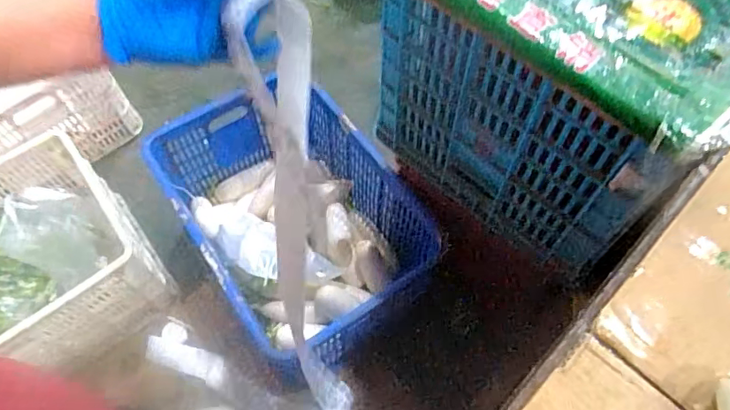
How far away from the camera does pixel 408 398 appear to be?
1.164 m

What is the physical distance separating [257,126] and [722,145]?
976 millimetres

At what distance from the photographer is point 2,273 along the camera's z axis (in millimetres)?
1175

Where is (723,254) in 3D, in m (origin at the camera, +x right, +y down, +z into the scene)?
(0.301, 0.041, 0.447)

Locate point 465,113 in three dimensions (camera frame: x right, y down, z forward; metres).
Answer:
(0.147, -0.134, 0.779)

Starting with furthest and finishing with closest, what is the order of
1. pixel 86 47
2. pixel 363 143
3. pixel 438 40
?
pixel 363 143 → pixel 438 40 → pixel 86 47

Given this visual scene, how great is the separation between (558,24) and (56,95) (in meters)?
1.203

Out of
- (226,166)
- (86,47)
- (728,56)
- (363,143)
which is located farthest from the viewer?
(226,166)

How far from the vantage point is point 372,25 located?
69.44 inches

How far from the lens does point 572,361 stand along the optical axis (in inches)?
16.38

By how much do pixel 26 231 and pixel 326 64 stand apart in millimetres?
971

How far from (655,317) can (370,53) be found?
138.4 cm

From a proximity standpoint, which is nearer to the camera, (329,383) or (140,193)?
(329,383)

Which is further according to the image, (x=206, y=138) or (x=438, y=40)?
(x=206, y=138)

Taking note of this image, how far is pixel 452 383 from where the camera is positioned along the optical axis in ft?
3.786

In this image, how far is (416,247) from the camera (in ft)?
3.999

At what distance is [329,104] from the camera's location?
1.255 meters

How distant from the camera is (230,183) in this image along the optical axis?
1.405 meters

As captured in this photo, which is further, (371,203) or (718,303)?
(371,203)

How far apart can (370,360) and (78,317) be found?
0.620 meters

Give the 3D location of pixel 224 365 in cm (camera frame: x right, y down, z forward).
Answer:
(-32.4, 36.9, 122.4)

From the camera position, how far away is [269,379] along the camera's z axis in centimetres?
119.4

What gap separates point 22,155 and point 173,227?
0.394 metres
